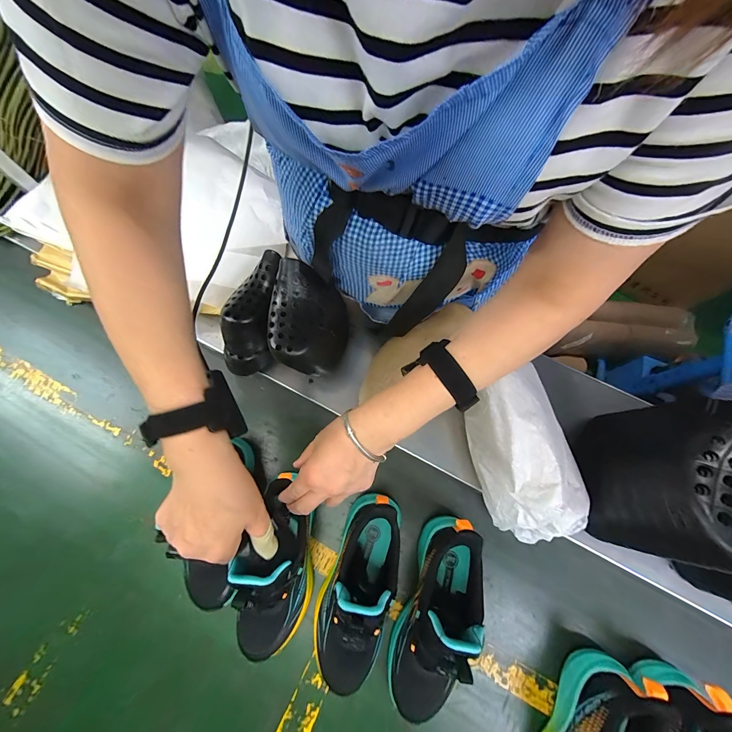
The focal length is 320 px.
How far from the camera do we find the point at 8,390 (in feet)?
1.598

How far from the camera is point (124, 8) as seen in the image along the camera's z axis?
16.6 cm

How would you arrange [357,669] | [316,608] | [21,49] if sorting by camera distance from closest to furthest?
[21,49]
[357,669]
[316,608]

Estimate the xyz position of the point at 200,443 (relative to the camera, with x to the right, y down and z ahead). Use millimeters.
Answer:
(-129, 60, 247)

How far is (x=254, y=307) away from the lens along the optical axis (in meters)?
0.410

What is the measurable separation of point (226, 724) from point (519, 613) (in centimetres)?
37.6

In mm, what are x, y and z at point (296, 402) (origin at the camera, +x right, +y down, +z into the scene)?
(-109, 57, 493)

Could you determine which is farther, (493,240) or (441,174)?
(493,240)

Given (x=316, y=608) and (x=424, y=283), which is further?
(x=316, y=608)

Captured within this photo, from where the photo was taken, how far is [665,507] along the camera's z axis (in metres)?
0.309

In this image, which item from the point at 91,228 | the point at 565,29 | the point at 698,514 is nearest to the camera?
the point at 565,29

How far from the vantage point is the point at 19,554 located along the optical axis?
41.8 centimetres

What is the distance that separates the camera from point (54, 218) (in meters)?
0.505

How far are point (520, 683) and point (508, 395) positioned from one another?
0.349m

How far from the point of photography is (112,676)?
38.3cm

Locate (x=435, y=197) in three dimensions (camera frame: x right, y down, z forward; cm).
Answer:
(4.7, -11.4, 21.5)

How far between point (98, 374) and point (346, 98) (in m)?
0.543

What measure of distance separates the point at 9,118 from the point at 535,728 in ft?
3.704

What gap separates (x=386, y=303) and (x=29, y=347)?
1.966 ft

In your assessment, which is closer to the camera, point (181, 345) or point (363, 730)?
point (181, 345)

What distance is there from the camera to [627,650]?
413 millimetres

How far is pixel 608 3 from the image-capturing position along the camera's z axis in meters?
0.120

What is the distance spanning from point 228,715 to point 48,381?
527 millimetres
